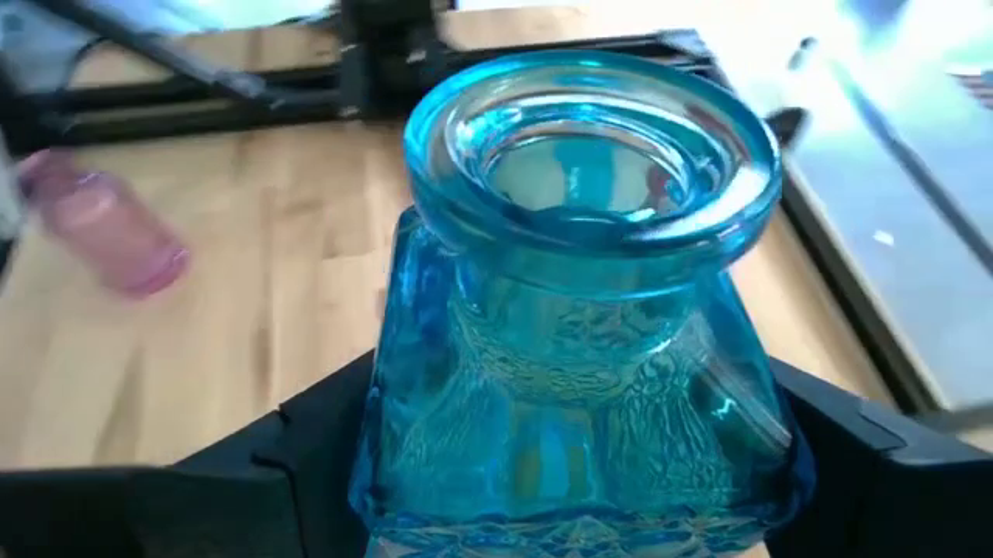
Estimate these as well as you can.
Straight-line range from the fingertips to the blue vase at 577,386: 3.6 cm.
